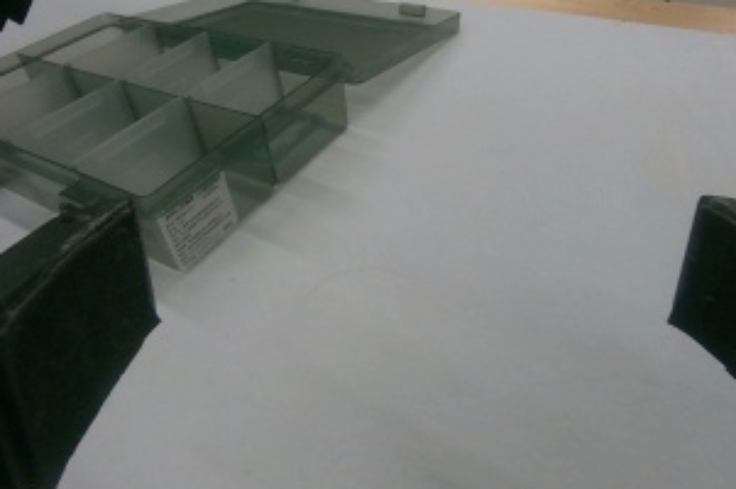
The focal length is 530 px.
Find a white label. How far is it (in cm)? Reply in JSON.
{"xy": [199, 221], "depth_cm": 21.9}
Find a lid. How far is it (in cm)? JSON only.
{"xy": [375, 33], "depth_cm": 38.8}
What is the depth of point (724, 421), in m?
0.156
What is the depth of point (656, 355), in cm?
17.4
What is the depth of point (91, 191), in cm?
20.7
